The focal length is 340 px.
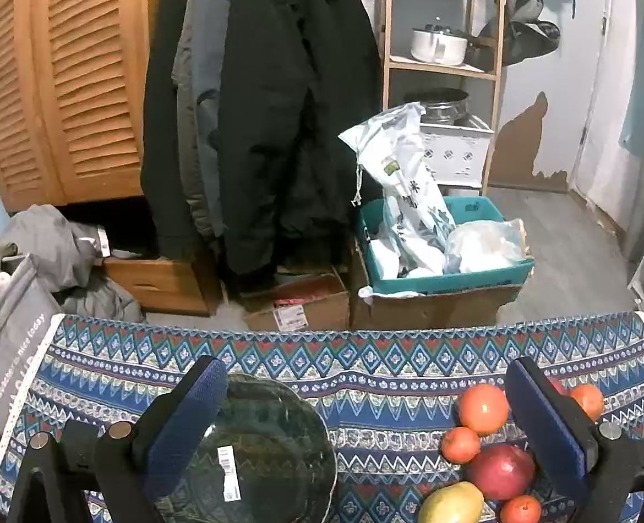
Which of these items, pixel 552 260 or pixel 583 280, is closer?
pixel 583 280

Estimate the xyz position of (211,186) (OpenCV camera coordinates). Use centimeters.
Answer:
(-22.1, -14.6, 63.0)

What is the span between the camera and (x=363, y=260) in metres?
0.712

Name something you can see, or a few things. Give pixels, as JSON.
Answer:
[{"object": "empty glass plate", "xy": [257, 473]}]

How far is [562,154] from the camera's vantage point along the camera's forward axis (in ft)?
5.017

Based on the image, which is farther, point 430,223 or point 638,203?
point 638,203

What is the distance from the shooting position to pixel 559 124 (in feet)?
4.664

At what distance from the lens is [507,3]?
23.43 inches

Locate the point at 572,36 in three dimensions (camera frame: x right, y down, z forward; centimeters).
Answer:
(124.9, -119.0, 108.6)

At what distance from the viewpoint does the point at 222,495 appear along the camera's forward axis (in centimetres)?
32.4

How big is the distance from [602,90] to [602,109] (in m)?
0.116

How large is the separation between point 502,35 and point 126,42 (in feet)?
3.031

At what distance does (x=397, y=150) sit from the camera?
66.2 centimetres

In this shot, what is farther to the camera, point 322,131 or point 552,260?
point 552,260

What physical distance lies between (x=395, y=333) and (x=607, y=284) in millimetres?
1239

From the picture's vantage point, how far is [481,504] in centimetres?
25.5

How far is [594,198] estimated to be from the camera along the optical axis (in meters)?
1.470

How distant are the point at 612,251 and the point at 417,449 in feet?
5.233
